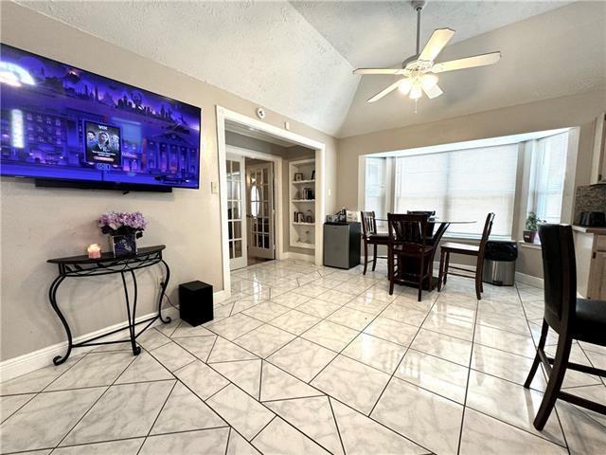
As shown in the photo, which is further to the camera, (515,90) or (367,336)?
(515,90)

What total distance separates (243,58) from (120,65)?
112 centimetres

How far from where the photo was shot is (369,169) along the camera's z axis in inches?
182

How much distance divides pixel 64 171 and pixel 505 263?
4.81m

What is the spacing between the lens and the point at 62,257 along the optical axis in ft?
5.55

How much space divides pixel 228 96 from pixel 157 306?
7.76 ft

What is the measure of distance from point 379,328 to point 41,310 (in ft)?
8.55

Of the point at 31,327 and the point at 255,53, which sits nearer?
the point at 31,327

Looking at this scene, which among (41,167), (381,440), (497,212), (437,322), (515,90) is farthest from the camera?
(497,212)

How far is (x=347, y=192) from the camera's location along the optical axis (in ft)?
15.1

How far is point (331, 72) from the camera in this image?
320 cm

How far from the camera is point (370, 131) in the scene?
4.23 meters

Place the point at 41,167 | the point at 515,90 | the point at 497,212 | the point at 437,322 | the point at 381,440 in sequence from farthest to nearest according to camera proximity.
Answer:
the point at 497,212, the point at 515,90, the point at 437,322, the point at 41,167, the point at 381,440

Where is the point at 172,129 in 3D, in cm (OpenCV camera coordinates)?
(-120, -90, 216)

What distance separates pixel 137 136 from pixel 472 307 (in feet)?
12.1

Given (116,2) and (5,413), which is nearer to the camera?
(5,413)

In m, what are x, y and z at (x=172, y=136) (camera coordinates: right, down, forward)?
(-1.20, -0.83, 2.16)

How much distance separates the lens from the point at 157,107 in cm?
205

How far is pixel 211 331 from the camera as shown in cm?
214

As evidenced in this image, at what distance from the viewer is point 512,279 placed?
3260mm

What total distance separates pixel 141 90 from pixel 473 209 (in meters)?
4.82

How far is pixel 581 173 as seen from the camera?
2742 mm

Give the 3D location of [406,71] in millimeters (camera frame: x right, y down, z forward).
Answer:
(987, -1483, 2232)
